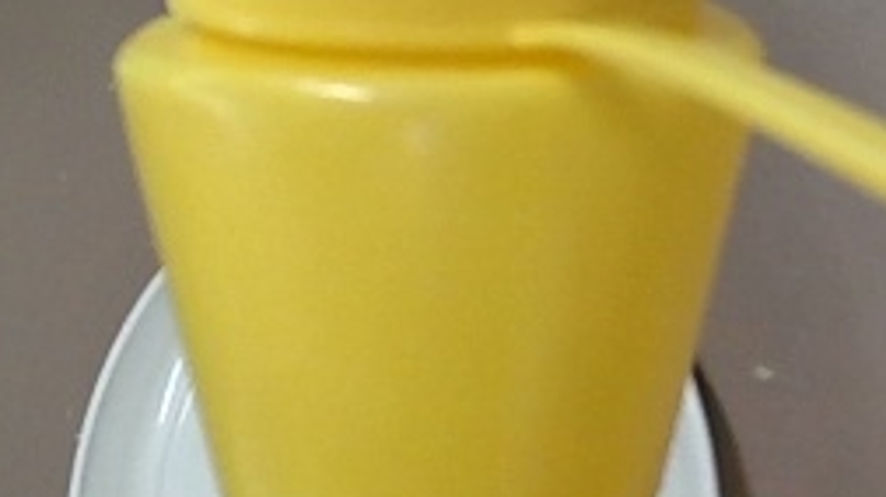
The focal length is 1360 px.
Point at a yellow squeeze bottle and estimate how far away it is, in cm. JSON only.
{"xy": [435, 232], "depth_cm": 8.7}
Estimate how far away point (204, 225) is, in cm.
9.4
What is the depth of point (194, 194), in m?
0.093
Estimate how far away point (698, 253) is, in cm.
10.0
